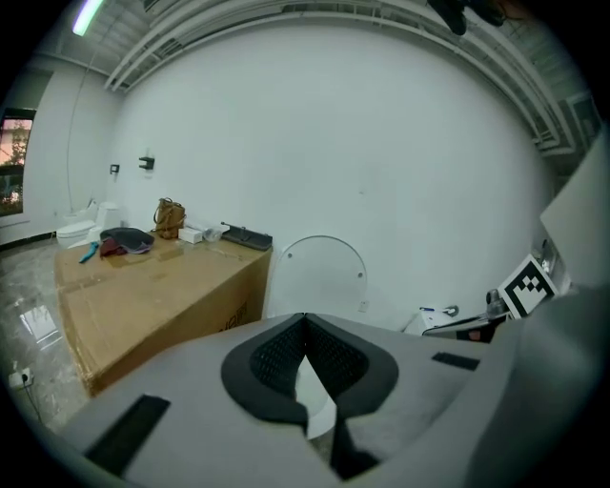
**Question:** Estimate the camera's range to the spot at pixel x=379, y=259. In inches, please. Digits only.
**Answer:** 28.7

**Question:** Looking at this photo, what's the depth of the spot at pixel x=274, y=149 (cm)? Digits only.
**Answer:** 68.7

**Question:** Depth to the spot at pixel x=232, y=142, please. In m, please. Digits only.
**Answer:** 0.704

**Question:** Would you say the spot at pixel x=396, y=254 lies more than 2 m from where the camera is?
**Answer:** no

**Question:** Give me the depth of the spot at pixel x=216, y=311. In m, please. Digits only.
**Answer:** 0.371

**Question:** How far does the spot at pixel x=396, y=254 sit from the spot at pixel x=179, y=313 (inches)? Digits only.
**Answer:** 35.9

